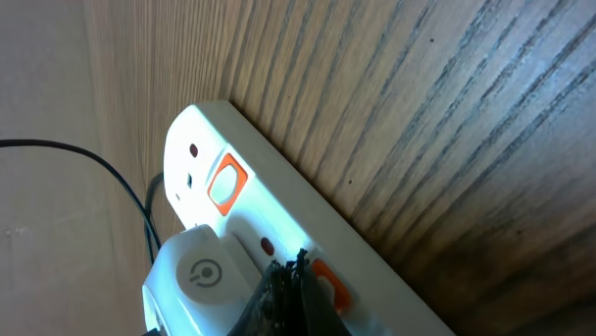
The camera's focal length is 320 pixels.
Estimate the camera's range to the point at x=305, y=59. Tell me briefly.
Approximately 110 millimetres.

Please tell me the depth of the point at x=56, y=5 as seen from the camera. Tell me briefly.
About 294 millimetres.

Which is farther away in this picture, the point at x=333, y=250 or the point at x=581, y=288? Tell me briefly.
I'd go with the point at x=333, y=250.

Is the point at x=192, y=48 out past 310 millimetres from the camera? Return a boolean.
false

